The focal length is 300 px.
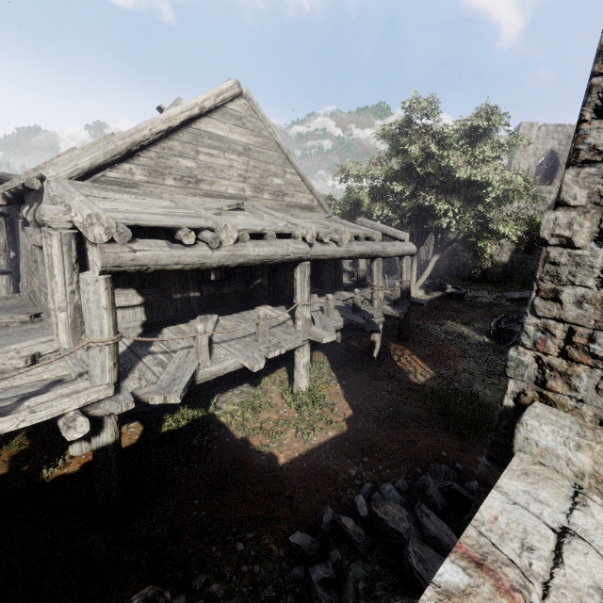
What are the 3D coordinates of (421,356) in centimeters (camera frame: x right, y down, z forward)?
(463, 213, 1163)

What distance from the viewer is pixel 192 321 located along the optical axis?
7637mm

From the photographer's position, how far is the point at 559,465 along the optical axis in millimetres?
2406

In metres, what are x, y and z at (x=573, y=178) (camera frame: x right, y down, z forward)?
(2.31, -1.04, 2.56)

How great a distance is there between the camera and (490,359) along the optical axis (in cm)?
1162

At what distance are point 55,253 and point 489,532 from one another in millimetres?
7158

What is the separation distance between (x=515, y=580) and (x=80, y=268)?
7279 millimetres

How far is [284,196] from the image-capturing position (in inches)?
392

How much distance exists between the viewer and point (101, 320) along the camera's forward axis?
4.51 m

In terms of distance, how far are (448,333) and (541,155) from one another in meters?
22.6

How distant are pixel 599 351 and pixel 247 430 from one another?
20.7 feet

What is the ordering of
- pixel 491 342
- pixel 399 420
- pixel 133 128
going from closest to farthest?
1. pixel 133 128
2. pixel 399 420
3. pixel 491 342

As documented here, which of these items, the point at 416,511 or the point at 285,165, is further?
the point at 285,165

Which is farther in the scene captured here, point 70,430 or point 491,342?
point 491,342

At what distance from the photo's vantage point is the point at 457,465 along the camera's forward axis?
6.22 meters

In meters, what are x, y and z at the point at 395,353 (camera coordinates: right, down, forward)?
(3.69, 2.06, 11.88)

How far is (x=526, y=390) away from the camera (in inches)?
117

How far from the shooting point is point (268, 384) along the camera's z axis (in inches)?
357

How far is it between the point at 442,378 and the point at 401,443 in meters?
3.97

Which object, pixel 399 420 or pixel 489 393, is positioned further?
pixel 489 393

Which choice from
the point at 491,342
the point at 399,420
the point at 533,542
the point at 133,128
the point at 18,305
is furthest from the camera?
the point at 491,342

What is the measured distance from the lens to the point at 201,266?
564cm

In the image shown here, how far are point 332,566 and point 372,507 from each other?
0.99 m
